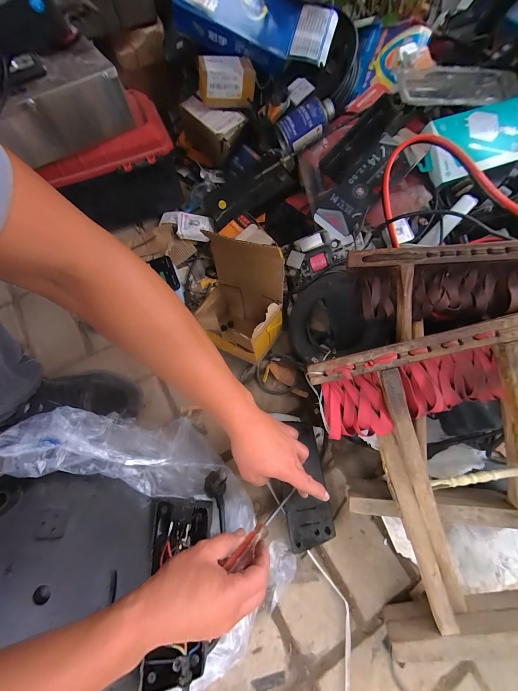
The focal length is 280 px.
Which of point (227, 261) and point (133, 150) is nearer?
point (227, 261)

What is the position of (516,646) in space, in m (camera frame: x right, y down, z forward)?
(0.295, 0.345, 0.320)

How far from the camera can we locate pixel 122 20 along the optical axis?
1.871 feet

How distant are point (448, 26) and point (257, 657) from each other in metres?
1.21

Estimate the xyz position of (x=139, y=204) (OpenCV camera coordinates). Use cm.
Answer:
(-26.0, -30.5, 60.7)

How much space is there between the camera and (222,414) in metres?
0.32

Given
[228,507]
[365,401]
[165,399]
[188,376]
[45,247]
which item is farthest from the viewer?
[165,399]

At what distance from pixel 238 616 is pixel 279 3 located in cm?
102.0

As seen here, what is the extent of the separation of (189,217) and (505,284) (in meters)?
0.58

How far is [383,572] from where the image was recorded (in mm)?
418

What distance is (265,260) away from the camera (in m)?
0.42

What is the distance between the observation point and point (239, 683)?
377mm

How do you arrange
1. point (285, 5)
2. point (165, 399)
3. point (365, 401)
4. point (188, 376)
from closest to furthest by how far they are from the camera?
point (188, 376), point (365, 401), point (165, 399), point (285, 5)

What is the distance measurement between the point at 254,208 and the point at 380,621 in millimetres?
760

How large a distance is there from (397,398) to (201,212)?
21.92 inches

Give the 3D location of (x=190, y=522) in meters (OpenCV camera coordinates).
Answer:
(-0.090, 0.233, 0.367)

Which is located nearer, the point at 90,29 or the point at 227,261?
the point at 227,261

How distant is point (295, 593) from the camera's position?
1.346 ft

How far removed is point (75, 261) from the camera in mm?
212

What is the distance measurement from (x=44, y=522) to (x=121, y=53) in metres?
0.90

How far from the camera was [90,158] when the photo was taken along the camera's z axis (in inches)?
19.31

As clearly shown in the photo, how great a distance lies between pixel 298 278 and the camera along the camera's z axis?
0.58 meters

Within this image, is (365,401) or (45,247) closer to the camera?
(45,247)
